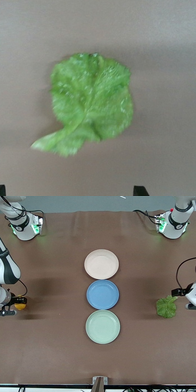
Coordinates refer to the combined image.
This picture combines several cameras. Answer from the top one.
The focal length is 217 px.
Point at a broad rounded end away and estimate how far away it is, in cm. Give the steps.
Location: (90, 102)
Edge pixels: (76, 152), (102, 56)
Span in the image = √((102 − 76)² + (152 − 56)²) = 99 px
Actual span ≈ 14.5 cm
Depth = focal length × actual span / span in the image = 217 × 14.5 / 99 = 31.8 cm
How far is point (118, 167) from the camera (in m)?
0.349
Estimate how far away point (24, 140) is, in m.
0.319
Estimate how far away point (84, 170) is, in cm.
34.4
